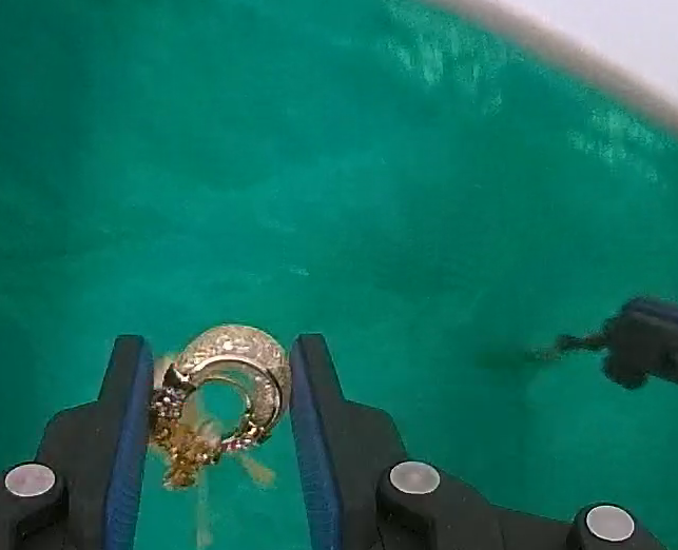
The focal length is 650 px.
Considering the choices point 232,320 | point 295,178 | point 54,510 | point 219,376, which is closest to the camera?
point 54,510

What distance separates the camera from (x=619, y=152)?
49.1 centimetres

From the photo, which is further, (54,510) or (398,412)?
(398,412)

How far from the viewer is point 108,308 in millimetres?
275

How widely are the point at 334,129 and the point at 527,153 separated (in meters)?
0.15

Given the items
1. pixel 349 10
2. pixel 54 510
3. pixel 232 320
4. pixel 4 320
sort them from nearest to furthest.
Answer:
pixel 54 510 → pixel 4 320 → pixel 232 320 → pixel 349 10

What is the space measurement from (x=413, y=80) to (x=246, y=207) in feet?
0.53

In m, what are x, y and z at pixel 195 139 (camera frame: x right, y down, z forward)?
(-0.074, -0.070, 0.326)

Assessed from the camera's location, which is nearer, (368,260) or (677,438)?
(368,260)

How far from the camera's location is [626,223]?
465 millimetres

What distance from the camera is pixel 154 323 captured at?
282mm

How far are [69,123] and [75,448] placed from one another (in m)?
0.25

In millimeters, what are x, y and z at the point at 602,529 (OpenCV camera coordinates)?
(35, 33, 74)

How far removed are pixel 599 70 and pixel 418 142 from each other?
0.665 feet

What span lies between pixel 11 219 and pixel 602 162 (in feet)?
1.37

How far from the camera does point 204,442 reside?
4.51 inches

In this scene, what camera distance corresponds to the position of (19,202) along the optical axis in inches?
10.69

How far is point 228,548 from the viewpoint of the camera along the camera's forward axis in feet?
0.86

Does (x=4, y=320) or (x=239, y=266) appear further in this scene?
(x=239, y=266)

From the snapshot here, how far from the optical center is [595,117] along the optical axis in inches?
18.91

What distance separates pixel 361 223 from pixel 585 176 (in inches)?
8.24

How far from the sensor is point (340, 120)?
14.74 inches

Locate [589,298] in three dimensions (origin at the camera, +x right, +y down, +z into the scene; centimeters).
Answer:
(17.0, 1.9, 41.8)
